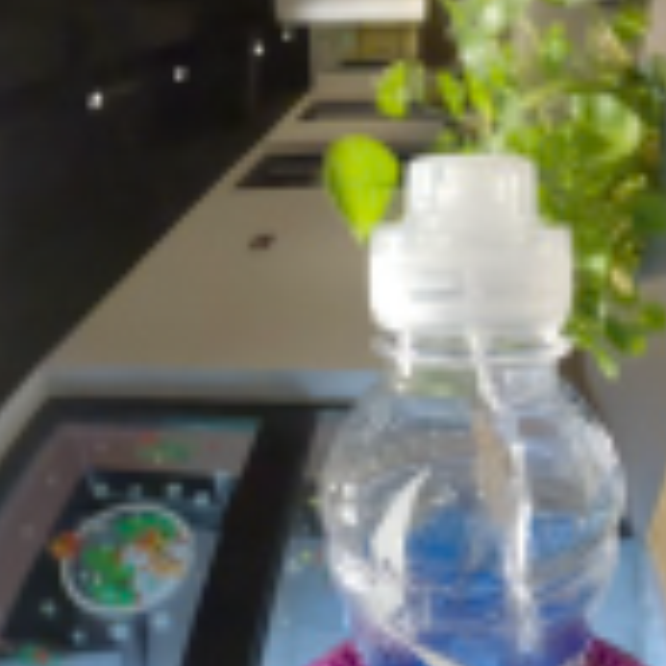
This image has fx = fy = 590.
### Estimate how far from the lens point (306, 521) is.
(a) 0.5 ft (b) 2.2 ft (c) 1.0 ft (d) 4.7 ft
(d)

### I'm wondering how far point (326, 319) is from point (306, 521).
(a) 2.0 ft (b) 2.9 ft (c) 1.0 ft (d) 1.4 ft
(b)

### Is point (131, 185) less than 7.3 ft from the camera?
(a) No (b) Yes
(a)

